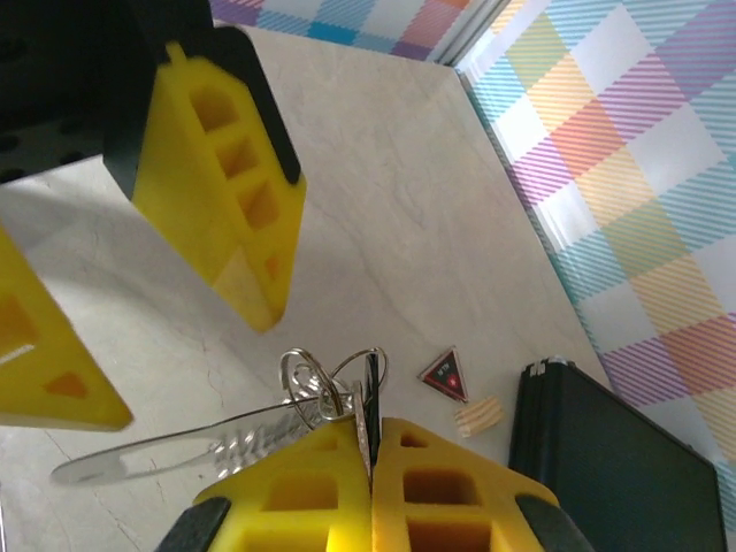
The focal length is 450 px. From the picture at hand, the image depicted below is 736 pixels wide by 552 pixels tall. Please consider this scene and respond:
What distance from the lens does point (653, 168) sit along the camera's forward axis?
0.616 m

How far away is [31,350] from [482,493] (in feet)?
0.253

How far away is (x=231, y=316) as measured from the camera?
424 mm

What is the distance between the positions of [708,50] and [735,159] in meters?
0.140

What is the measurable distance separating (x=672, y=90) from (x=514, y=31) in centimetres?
28.5

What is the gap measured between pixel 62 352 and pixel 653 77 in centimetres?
74.5

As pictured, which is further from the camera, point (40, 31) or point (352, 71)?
point (352, 71)

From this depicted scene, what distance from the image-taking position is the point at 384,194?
1.959ft

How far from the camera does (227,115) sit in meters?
0.108

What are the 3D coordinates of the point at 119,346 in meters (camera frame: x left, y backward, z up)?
(0.199, -0.367, -0.056)

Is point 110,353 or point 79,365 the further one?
point 110,353

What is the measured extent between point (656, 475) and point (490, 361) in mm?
230

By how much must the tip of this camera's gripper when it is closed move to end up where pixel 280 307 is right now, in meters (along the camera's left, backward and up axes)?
(0.023, -0.022, 0.027)

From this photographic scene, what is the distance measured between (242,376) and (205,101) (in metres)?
0.336

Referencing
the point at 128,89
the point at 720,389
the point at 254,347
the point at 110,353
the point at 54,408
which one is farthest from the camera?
the point at 720,389

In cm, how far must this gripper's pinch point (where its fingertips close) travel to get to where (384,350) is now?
40.4

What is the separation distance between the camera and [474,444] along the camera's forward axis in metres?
0.496

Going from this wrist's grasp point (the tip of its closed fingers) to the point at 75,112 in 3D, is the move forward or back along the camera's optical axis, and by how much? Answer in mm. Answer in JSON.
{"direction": "forward", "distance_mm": 25}

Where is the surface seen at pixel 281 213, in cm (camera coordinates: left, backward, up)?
(2.0, -11.4, 1.6)

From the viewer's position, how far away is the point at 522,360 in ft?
1.951

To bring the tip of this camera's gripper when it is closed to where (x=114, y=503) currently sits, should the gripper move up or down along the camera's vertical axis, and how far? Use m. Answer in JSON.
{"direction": "down", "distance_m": 0.127}

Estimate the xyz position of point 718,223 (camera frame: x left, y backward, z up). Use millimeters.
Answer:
(-450, -567, 68)

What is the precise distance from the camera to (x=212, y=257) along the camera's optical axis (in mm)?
121

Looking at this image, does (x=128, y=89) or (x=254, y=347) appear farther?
(x=254, y=347)

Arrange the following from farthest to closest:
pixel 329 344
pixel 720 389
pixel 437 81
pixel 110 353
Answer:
pixel 437 81 → pixel 720 389 → pixel 329 344 → pixel 110 353

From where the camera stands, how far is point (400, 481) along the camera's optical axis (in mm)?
69

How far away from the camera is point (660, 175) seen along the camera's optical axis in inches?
24.06
